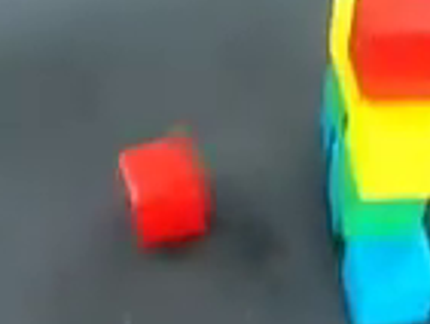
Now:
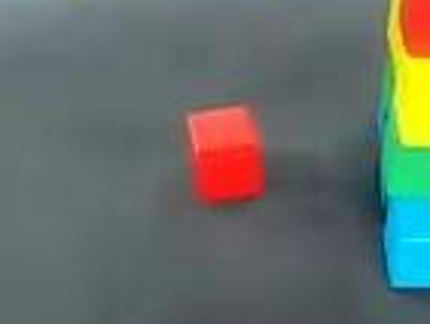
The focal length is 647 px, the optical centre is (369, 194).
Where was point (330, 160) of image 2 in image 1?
[277, 184]
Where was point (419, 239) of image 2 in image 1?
[381, 283]
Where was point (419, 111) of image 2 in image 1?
[378, 163]
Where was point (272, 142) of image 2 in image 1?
[215, 171]
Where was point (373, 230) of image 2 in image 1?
[330, 265]
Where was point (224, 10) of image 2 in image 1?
out of view
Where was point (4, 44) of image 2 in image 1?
out of view
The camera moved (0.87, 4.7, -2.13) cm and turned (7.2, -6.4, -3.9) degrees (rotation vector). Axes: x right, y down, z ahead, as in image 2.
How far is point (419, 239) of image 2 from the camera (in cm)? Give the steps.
Same point in image 1: (381, 283)
Lens distortion: small
With the camera's turn undone = (381, 283) rotated by (-7.2, 6.4, 3.9) degrees = (446, 372)
Shift in y = 372 - 239 = 133 px
Pixels from centre = 372 - 194 = 178 px
Depth = (focal length × move down - pixels from centre × move ahead) / shift = (647 × 4.7 - 178 × (-2.13)) / 133 = (3040.9 - (-379.14)) / 133 = 3420.04 / 133 = 25.7 cm
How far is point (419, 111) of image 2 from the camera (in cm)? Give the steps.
Same point in image 1: (378, 163)
Lens distortion: small
With the camera's turn undone = (378, 163) rotated by (-7.2, 6.4, 3.9) degrees = (450, 248)
Shift in y = 248 - 111 = 137 px
Pixels from centre = 248 - 194 = 54 px
Depth = (focal length × move down - pixels from centre × move ahead) / shift = (647 × 4.7 - 54 × (-2.13)) / 137 = (3040.9 - (-115.02)) / 137 = 3155.92 / 137 = 23.0 cm
